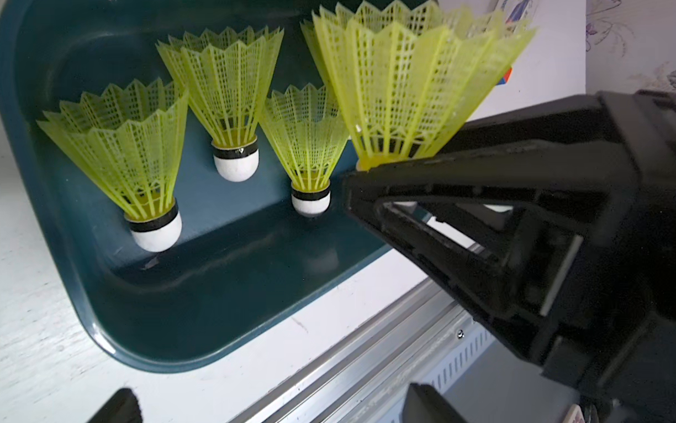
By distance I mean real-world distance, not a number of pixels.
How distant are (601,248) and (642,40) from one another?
26.51 inches

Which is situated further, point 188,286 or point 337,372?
point 337,372

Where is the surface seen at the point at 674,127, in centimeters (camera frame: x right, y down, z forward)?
(10.3, -2.5, 13.4)

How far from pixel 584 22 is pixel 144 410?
70.0cm

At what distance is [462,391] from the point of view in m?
0.469

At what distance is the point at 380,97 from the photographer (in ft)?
0.464

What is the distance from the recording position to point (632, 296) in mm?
113

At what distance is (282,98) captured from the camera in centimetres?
21.6

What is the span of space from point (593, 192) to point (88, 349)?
0.226m

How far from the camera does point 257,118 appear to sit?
0.194 m

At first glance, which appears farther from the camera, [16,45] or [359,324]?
[359,324]

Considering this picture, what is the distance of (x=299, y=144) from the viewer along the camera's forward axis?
0.216m

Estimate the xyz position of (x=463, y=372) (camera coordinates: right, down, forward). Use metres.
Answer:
(0.137, 0.171, 0.464)

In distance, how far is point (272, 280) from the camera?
0.210m

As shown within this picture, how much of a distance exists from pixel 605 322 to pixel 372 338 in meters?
0.244

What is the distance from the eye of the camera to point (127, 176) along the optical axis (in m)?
0.144

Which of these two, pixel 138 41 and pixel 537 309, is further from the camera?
pixel 138 41

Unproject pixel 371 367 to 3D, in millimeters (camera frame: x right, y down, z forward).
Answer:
(27, 131, 352)

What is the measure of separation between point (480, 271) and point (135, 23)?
7.46 inches

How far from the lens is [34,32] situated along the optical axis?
11.7 centimetres

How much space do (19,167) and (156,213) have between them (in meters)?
0.068

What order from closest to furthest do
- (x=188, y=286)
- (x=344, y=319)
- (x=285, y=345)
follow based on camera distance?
1. (x=188, y=286)
2. (x=285, y=345)
3. (x=344, y=319)

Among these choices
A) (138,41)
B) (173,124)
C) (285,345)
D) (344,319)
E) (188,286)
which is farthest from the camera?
(344,319)
